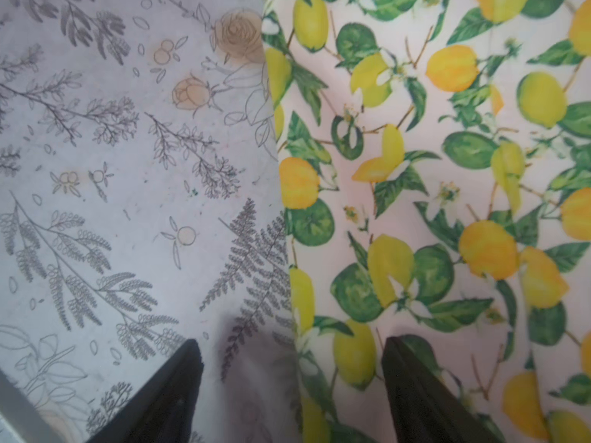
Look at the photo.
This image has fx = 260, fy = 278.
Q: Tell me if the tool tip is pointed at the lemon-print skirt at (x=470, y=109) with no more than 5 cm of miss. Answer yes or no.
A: No
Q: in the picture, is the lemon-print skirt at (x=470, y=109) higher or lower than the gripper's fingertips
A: Higher
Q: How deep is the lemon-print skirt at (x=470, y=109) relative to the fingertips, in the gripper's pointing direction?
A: 0.062 m
